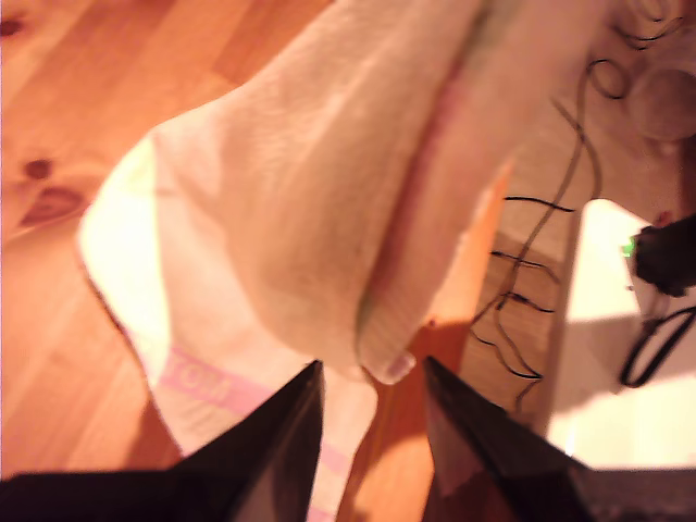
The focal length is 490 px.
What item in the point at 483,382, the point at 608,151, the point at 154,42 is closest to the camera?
the point at 154,42

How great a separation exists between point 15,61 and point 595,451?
52.4 centimetres

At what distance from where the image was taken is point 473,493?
0.296 feet

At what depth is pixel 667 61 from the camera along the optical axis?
1.872 metres

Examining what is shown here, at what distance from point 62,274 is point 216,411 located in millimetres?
128

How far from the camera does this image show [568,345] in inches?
17.07

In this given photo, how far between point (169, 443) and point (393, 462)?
0.498 ft

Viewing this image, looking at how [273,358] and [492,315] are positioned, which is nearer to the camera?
[273,358]

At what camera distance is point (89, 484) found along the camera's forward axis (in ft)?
0.186

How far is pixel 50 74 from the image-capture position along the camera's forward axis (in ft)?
1.100

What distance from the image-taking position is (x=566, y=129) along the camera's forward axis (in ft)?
5.678

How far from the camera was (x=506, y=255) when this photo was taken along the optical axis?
1.420 metres

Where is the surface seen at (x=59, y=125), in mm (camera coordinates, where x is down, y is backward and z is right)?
(-97, -329, -200)

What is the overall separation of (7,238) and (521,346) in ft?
4.095

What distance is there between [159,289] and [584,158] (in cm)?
171.6

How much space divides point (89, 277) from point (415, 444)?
25.0 centimetres

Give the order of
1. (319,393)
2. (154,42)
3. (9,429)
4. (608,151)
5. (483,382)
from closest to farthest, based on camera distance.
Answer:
(319,393) < (9,429) < (154,42) < (483,382) < (608,151)

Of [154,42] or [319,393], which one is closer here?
[319,393]

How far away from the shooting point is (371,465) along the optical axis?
1.134 feet

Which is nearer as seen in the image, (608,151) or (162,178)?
(162,178)

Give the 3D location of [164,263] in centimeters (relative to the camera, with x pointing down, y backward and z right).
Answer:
(-0.5, -32.9, -13.0)

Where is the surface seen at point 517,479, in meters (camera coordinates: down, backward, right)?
(0.031, -0.073, 0.023)

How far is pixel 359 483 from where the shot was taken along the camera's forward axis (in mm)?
339
